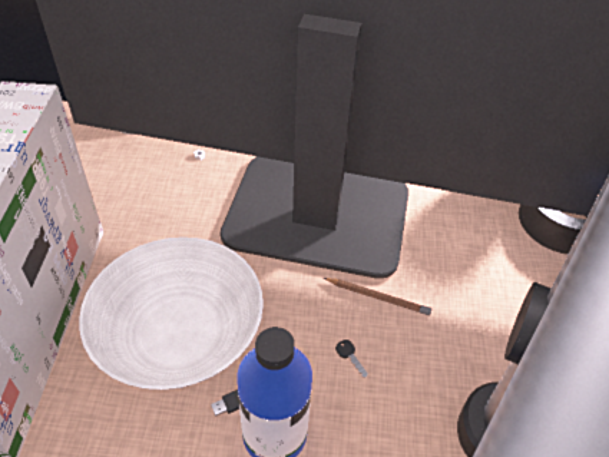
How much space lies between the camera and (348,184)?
31.40 inches

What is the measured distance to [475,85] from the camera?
0.579 meters

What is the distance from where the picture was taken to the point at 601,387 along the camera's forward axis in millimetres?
179

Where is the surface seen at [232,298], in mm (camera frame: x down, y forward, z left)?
(76, 665, 78)

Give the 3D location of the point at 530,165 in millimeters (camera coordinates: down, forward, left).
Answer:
(-68, 636, -243)

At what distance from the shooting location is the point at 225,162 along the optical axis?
0.831 meters

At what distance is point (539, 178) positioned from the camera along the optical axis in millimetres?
646

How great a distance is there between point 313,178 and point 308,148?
1.75 inches

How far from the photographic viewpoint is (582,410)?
179mm

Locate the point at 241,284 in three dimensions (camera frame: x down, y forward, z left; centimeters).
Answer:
(6.0, 66.0, 6.8)

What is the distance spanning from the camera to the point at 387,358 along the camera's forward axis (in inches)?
25.27

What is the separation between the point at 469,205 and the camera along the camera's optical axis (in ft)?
2.602

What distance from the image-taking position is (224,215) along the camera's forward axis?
0.767m
